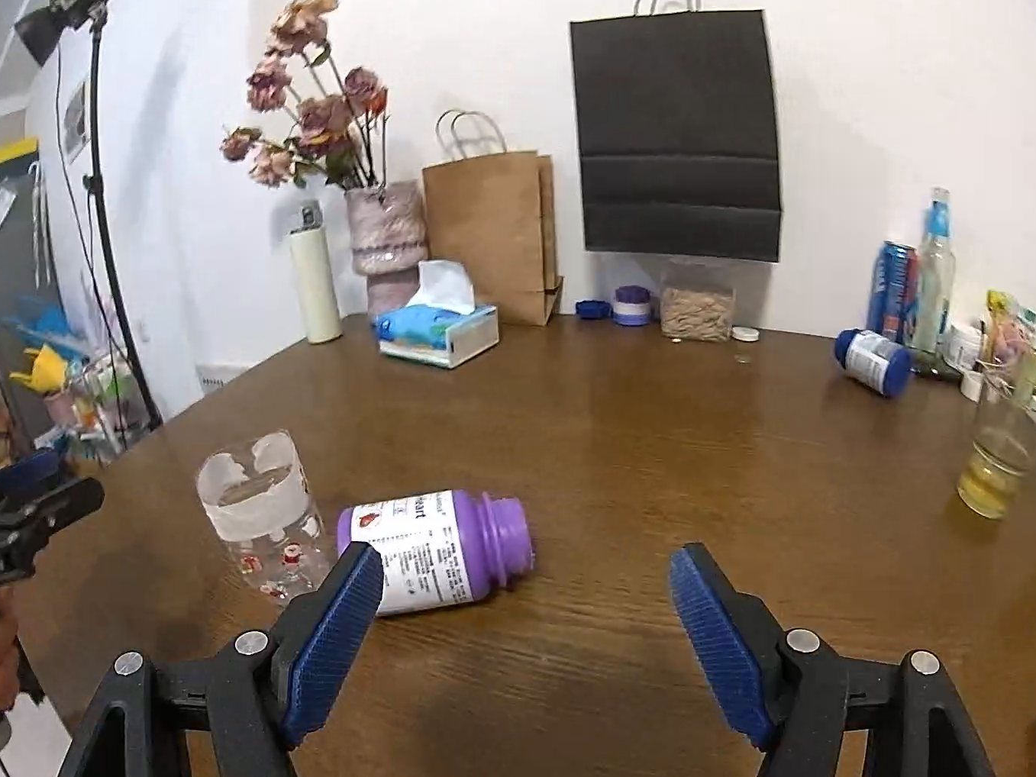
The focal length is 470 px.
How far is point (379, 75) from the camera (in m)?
0.637
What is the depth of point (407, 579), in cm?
22.3
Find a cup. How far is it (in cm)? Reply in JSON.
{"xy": [259, 513], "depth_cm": 21.7}
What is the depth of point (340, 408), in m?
0.502
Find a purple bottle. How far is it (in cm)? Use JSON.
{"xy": [434, 551], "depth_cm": 22.6}
